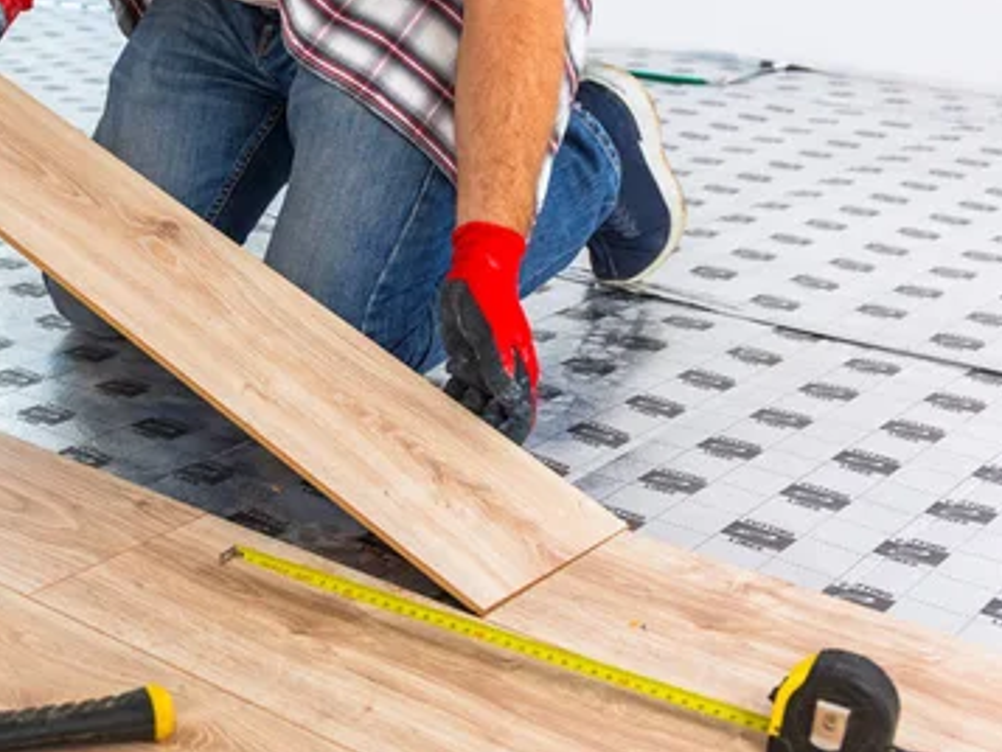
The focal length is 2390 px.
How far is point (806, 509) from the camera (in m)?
1.878
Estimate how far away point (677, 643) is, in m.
1.443
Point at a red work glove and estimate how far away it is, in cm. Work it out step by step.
Position in the image: (489, 329)
Edge pixels: (475, 223), (503, 433)
Size in the image = √((503 - 475)² + (433 - 223)²) = 212 px
True size ≈ 15.0 cm
Depth = focal length × true size / size in the image = 2390 × 15.0 / 212 = 169.1 cm
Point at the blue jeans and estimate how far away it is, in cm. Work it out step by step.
Position in the image: (324, 158)
Edge pixels: (116, 79), (559, 270)
Size in the image = √((559 - 116)² + (270 - 79)²) = 482 px
True size ≈ 41.8 cm
Depth = focal length × true size / size in the image = 2390 × 41.8 / 482 = 207.3 cm
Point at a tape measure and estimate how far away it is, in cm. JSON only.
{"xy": [795, 719], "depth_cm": 131.8}
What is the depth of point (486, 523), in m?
1.554
